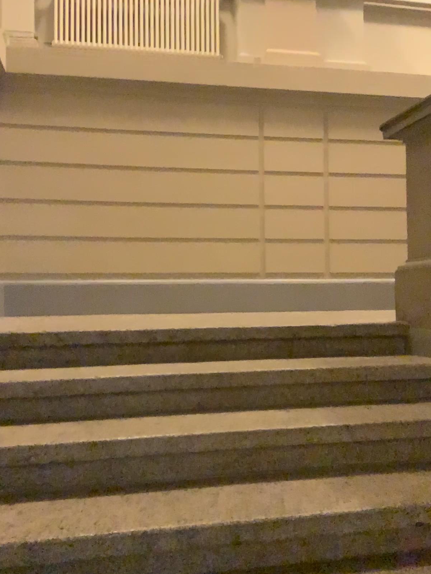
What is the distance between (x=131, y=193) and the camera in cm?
486

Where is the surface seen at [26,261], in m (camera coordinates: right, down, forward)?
(-1.51, -0.21, 4.62)

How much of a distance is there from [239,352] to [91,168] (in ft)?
9.46

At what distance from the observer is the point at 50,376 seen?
213 cm

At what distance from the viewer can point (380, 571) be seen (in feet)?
5.08

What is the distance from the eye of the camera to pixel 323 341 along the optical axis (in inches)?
104

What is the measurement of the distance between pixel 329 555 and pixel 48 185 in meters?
3.87

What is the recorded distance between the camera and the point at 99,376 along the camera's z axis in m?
2.15

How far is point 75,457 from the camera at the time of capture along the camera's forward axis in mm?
1795

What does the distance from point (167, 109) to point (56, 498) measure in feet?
12.8

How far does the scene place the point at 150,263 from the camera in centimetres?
490

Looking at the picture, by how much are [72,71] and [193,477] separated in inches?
155

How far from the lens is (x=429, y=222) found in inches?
101

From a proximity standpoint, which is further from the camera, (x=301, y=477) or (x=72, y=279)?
(x=72, y=279)

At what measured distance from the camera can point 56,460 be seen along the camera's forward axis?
178cm

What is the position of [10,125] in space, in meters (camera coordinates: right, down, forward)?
(-1.66, -1.30, 4.66)

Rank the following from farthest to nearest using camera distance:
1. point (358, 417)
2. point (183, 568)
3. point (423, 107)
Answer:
point (423, 107) → point (358, 417) → point (183, 568)

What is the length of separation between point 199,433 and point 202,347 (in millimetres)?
631

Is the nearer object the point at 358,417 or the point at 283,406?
the point at 358,417

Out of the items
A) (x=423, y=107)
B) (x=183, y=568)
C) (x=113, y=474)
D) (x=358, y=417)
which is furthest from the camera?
(x=423, y=107)

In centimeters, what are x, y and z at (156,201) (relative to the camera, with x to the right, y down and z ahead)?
(-50, -73, 492)

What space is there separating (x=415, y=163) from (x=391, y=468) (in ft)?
4.51

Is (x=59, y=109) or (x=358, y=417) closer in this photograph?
(x=358, y=417)
